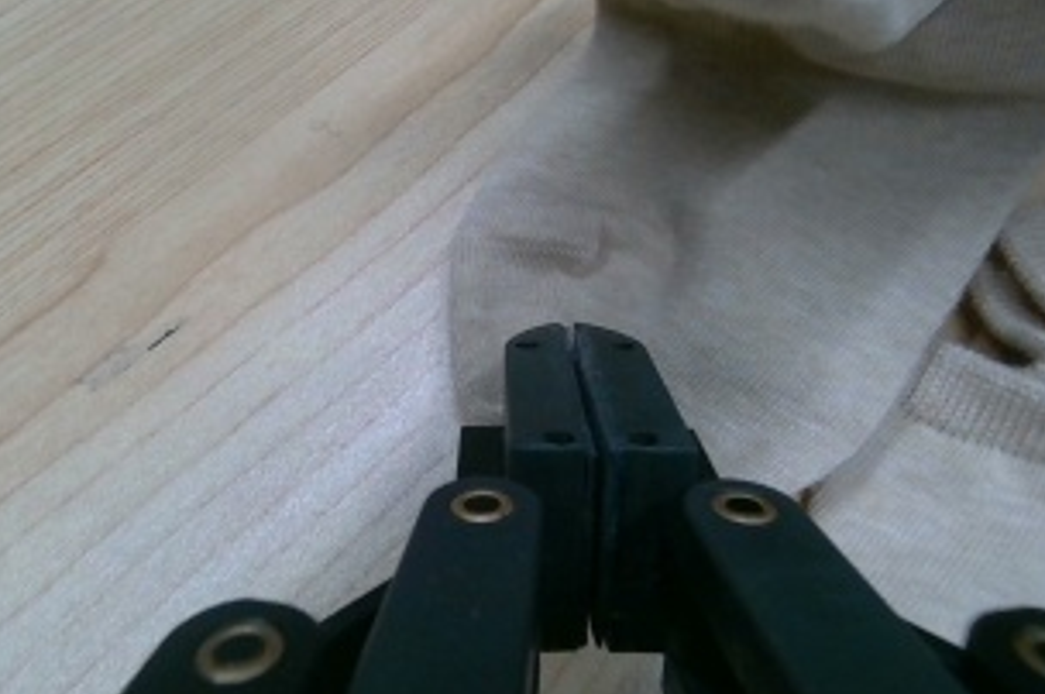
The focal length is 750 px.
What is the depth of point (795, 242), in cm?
11.9
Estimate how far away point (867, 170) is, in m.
0.127
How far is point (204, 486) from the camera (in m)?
0.112
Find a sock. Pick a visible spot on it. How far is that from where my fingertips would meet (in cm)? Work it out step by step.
Where the fingertips would meet: at (558, 396), depth ≈ 11.4 cm
Sock: at (751, 194), depth ≈ 12.6 cm
Ahead = object depth - fingertip depth = 12.6 - 11.4 = 1.2 cm
Right of the fingertips ≈ 3.4 cm
Down from the fingertips ≈ -3.3 cm
Total distance = sqrt(ahead^2 + right^2 + down^2) = sqrt(1.2^2 + 3.4^2 + (-3.3)^2) = 4.9 cm
